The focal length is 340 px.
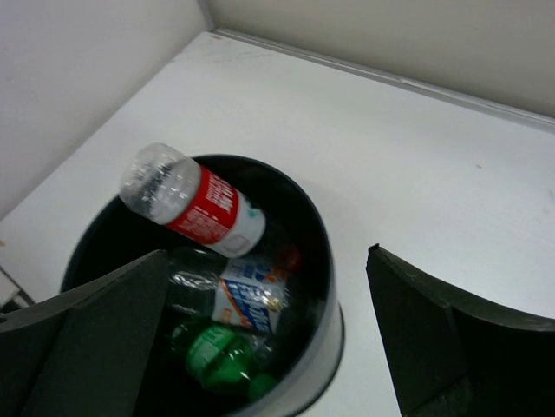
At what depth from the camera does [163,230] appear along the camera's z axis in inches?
14.19

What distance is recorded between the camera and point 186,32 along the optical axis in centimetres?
85.5

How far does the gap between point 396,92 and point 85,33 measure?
24.65 inches

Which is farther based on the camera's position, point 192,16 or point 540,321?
point 192,16

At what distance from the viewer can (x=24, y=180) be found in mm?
686

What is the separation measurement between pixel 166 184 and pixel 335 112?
1.542ft

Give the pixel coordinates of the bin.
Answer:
(328, 334)

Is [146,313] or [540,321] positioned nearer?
[540,321]

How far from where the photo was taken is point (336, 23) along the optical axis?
0.696 m

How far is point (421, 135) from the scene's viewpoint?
59.9 cm

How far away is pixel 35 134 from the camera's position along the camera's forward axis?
0.671 metres

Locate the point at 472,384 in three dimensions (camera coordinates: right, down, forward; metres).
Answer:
(0.039, 0.035, 0.068)

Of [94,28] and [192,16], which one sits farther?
[192,16]

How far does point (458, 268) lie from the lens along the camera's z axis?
1.569 feet

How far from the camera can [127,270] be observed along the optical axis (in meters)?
0.114

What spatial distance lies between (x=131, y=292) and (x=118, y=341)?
1.6 centimetres

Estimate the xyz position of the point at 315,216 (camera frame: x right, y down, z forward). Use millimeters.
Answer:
(28, 5, 272)

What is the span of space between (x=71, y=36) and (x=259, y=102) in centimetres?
38.4

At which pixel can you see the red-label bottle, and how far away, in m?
(194, 201), 0.277 m
